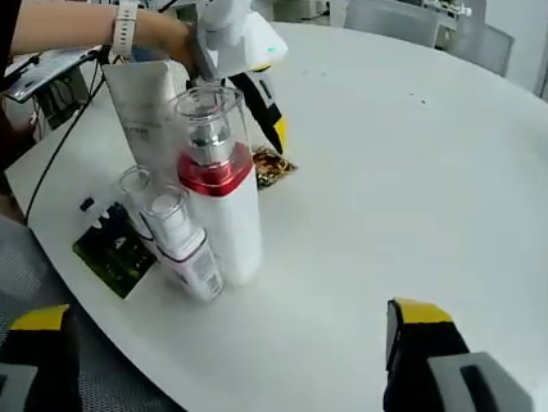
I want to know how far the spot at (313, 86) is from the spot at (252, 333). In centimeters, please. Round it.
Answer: About 46 centimetres
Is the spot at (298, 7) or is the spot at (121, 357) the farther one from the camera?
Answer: The spot at (298, 7)
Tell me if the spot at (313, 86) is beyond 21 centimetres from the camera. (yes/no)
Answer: Yes
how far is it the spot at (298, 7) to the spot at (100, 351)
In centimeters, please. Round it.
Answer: About 392 centimetres
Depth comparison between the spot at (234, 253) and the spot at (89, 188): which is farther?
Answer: The spot at (89, 188)
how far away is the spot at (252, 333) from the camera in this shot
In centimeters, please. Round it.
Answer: About 20 centimetres
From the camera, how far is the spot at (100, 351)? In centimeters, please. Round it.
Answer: About 18 centimetres
